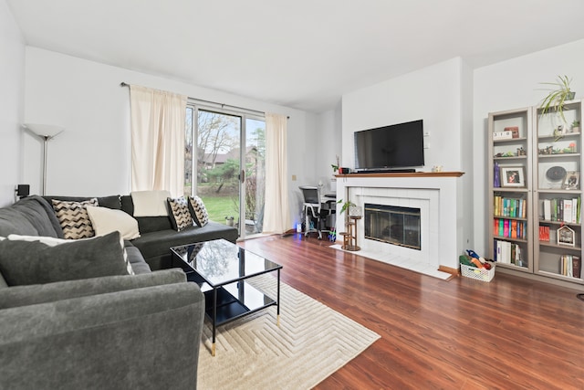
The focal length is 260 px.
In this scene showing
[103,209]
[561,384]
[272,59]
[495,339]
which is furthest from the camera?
[272,59]

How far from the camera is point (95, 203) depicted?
289 cm

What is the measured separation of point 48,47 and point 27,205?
79.6 inches

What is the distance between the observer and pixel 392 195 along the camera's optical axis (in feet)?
11.9

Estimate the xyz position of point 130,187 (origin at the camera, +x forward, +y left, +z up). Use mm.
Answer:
(3453, 2157, 98)

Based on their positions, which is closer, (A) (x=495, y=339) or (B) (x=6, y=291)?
(B) (x=6, y=291)

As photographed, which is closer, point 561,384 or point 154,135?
point 561,384

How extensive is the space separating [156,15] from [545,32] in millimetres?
3723

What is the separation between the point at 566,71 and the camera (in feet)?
9.11

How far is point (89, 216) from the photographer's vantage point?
257 cm

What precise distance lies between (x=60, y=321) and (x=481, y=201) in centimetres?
408

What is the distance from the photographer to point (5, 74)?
2.18m

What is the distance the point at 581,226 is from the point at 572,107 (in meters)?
1.23

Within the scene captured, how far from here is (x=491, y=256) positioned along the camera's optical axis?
3152mm

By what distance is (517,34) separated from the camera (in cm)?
258

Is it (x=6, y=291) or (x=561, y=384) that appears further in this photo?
(x=561, y=384)

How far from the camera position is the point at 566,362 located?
5.11 feet

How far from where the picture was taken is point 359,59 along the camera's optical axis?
124 inches

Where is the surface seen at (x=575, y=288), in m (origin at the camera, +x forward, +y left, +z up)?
(2.60, -2.85, -0.94)

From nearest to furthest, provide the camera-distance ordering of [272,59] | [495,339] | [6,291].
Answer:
[6,291] < [495,339] < [272,59]

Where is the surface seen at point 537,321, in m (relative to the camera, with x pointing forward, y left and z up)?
(2.00, -1.91, -0.98)

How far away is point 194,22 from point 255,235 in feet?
11.2

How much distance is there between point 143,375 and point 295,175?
188 inches
